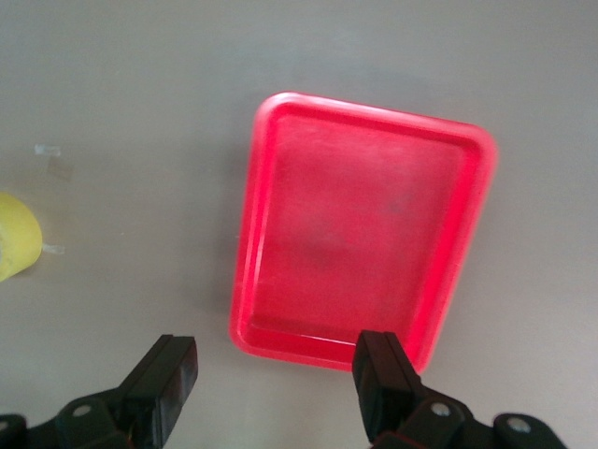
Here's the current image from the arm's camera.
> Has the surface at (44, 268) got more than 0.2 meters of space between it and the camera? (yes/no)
Yes
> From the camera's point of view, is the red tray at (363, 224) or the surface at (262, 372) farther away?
Between the surface at (262, 372) and the red tray at (363, 224), the one lying at greater depth is the surface at (262, 372).
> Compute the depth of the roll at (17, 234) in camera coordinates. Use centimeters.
From where the picture was taken, the roll at (17, 234) is about 44.1 centimeters away.
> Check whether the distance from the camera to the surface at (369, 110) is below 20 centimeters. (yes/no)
No
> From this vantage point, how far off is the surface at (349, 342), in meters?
Measured from the camera, the surface at (349, 342) is 0.496 meters away.
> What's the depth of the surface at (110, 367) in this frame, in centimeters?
The surface at (110, 367) has a depth from the camera of 53.3 centimeters.
